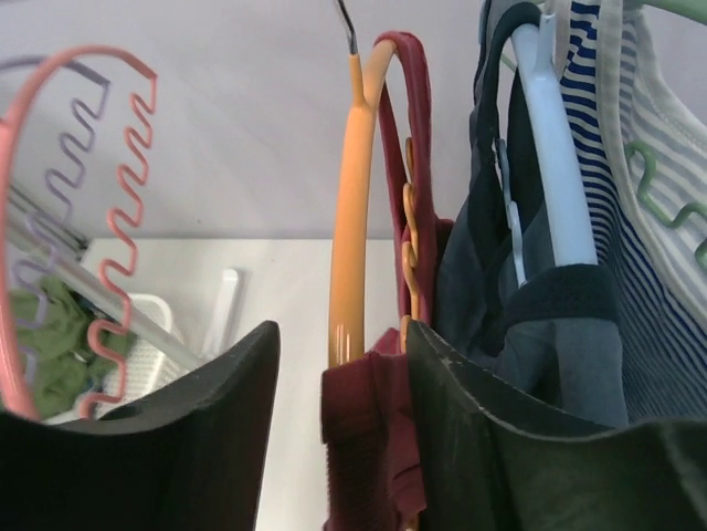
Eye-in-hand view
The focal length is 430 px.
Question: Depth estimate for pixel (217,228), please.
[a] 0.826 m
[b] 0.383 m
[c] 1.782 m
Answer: a

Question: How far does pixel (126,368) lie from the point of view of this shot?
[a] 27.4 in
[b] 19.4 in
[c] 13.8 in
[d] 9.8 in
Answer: a

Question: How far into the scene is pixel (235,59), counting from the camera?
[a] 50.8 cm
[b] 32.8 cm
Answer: a

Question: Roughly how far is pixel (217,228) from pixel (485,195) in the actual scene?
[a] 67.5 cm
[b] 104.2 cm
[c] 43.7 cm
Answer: a

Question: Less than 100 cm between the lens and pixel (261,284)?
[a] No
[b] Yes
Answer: b

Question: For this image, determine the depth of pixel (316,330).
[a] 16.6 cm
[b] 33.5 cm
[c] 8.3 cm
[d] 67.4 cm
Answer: d

